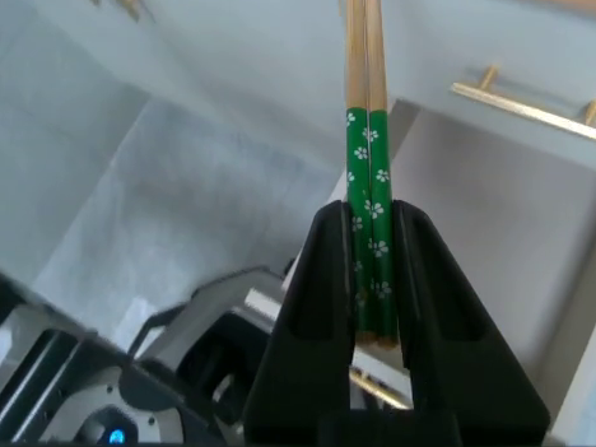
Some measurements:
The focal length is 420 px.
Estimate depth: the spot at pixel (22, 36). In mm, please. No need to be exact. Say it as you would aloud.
Nine hundred seventy-seven millimetres

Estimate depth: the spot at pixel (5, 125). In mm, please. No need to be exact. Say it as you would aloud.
One thousand forty millimetres

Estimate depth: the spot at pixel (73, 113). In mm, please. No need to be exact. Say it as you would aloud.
One thousand one hundred forty-seven millimetres

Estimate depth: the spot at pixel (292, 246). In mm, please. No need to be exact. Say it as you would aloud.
One thousand seventy-two millimetres

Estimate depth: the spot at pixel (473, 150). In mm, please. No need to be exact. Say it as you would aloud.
Six hundred eighteen millimetres

